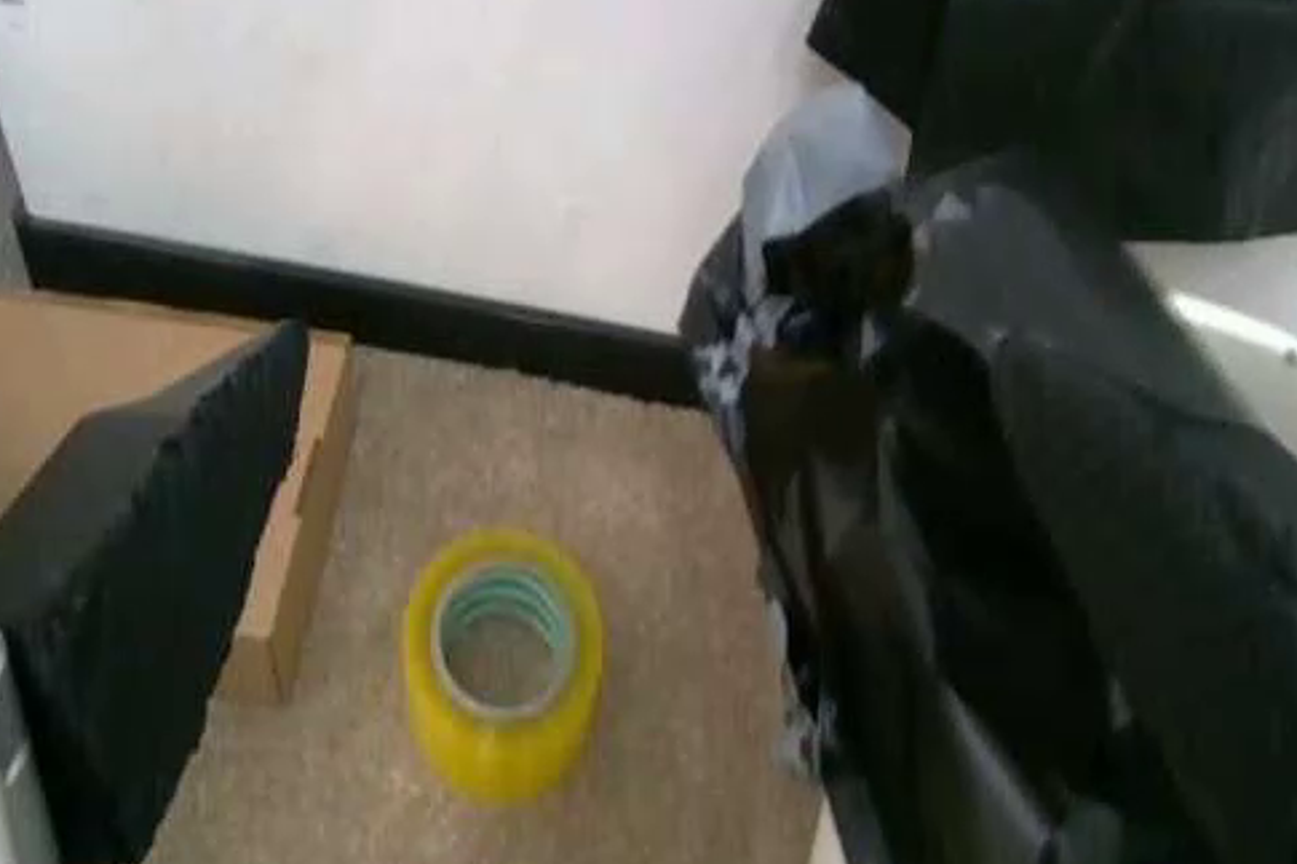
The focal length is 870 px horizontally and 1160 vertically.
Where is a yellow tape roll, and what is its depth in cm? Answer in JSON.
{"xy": [501, 755], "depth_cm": 49.7}
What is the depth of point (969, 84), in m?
0.474
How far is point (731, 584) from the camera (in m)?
0.620
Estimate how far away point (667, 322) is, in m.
0.676
